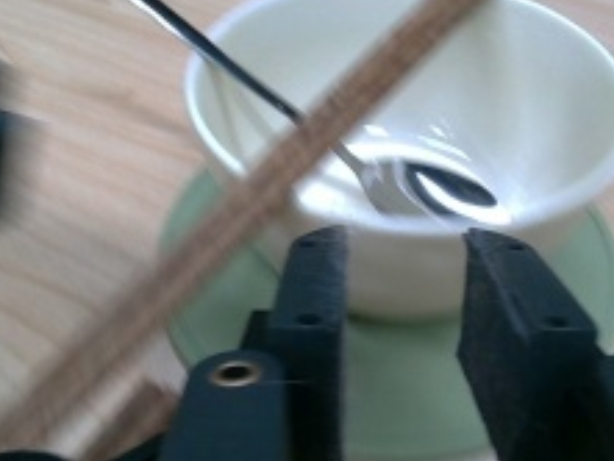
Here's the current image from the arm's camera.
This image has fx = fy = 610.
- quick q: point (509, 412) farther from cam than the flat green saucer near (595, 292)? Yes or no?
= no
- quick q: point (434, 351) farther from cam than point (365, 145)? Yes or no?
= no
- quick q: point (468, 401) farther from cam than point (343, 123)? Yes or no?
= yes
- does the metal spoon near (262, 87) exceed 0.3 m in distance from the camera
Yes or no?
= no
- Measure the flat green saucer near (595, 292) to the metal spoon near (262, 87), straight line. Use m. Number only.
= 0.126
